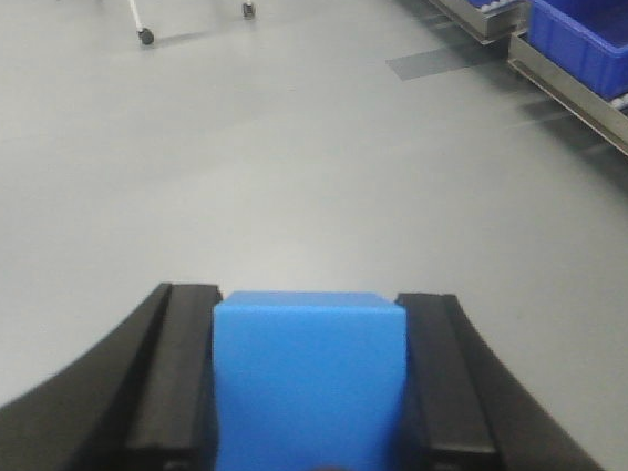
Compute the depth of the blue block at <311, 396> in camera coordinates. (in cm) 11.2 centimetres
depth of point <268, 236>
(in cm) 141.1 centimetres
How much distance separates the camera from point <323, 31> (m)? 2.072 metres
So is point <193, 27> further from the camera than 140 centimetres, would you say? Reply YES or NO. YES
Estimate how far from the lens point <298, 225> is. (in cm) 143.9 centimetres
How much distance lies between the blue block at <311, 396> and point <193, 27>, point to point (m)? 2.152 metres
